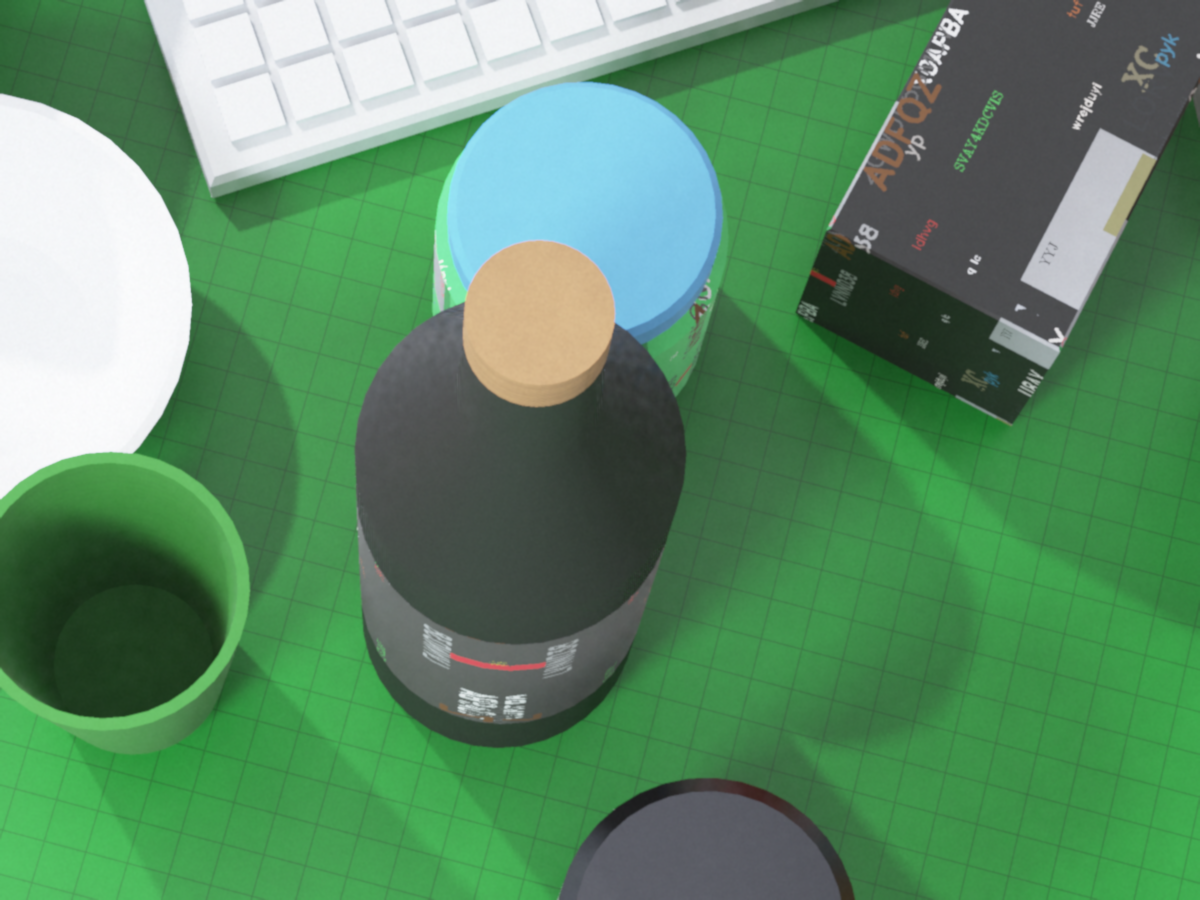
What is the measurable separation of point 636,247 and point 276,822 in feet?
0.631

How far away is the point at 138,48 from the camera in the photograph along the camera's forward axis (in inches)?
41.67

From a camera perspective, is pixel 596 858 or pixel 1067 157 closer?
pixel 596 858

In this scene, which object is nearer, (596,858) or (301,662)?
(596,858)

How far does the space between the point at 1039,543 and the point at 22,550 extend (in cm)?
28.6

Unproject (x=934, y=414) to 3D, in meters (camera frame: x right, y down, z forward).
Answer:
(0.095, -0.010, 1.045)

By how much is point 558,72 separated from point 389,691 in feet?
0.602

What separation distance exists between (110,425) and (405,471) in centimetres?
21.5

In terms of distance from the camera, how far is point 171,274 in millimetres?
1004

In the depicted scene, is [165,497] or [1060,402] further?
[1060,402]

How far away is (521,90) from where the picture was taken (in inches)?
41.34

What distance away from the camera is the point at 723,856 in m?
0.900

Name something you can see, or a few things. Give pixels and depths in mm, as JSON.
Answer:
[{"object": "bottle", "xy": [513, 501], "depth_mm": 801}]

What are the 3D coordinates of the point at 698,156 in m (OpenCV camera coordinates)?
(0.025, -0.076, 0.952)

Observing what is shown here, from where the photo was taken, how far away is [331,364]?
103.9 cm

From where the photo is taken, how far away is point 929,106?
3.222ft

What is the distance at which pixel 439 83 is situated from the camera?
3.431ft

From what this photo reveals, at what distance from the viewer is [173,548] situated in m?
0.977
